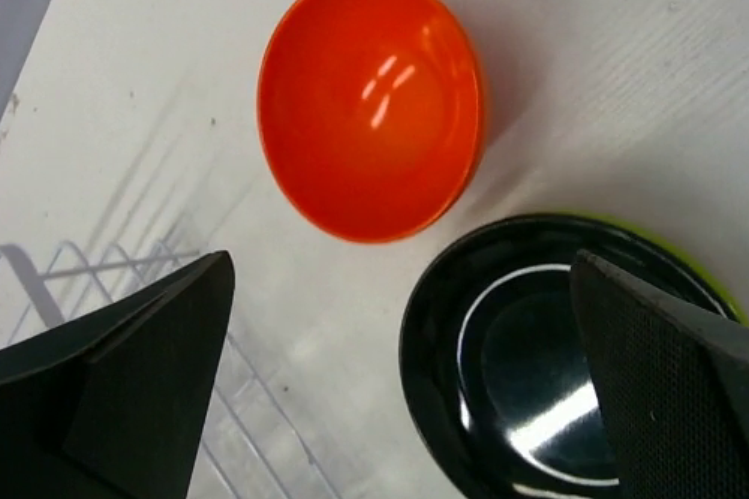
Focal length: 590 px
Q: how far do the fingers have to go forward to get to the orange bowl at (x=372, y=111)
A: 12.0 cm
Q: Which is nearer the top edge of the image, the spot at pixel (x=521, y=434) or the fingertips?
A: the fingertips
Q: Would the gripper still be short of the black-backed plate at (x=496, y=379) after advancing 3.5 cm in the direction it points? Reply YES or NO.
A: NO
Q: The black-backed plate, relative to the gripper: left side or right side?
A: right
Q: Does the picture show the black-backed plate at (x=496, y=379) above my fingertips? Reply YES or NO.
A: NO
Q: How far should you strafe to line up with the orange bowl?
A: 1.3 cm to the left
